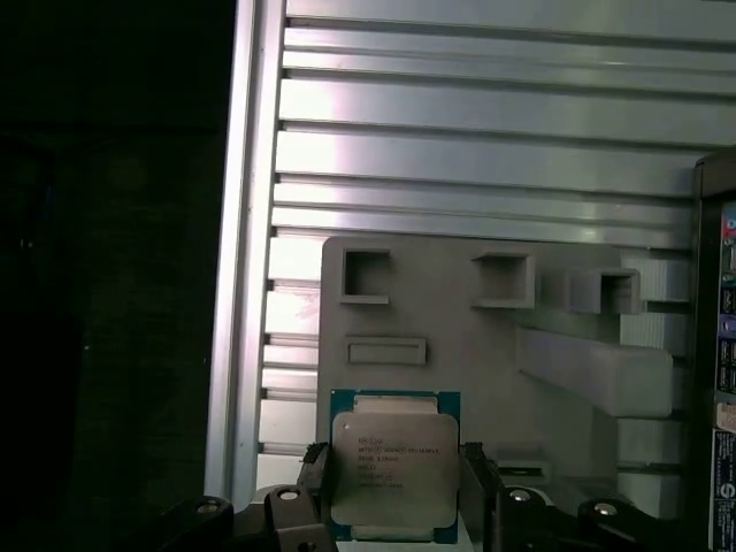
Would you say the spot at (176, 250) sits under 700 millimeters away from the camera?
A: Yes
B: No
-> B
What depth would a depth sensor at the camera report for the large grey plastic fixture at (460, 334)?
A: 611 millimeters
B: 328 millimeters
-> B
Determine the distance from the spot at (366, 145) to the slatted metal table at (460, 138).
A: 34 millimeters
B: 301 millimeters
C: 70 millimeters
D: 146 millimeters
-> C
